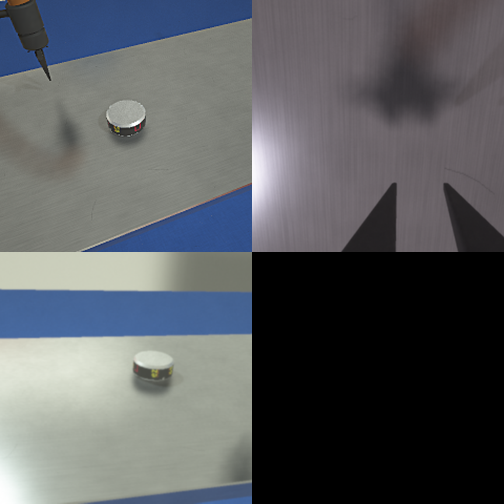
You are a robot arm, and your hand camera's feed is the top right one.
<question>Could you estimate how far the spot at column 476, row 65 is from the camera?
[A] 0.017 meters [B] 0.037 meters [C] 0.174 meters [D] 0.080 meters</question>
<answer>C</answer>
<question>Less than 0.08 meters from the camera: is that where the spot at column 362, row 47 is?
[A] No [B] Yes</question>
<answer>A</answer>
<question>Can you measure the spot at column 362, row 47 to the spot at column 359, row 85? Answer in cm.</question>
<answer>2.1 centimeters.</answer>
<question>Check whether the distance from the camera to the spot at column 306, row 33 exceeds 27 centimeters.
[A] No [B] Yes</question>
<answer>A</answer>
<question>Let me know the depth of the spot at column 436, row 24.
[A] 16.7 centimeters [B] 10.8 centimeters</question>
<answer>A</answer>
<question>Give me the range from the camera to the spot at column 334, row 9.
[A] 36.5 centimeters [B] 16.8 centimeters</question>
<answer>B</answer>
